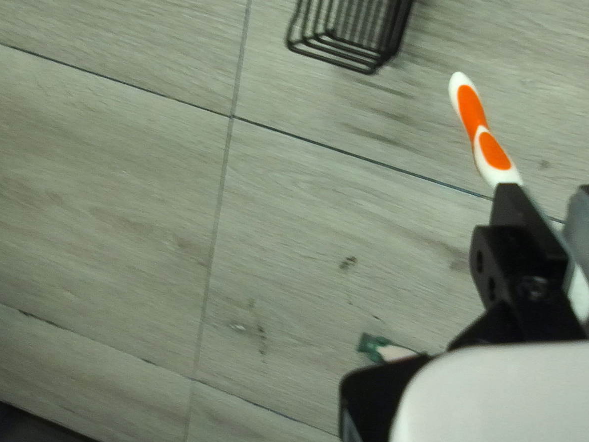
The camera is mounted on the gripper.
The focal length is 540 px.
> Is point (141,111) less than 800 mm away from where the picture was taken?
Yes.
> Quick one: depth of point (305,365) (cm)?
Approx. 55.8 cm.
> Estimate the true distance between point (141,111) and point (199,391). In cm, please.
Approx. 31.7 cm.
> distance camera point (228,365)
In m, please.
Approx. 0.592 m.
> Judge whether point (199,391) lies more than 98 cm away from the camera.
No.
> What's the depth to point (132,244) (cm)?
Approx. 57.2 cm.
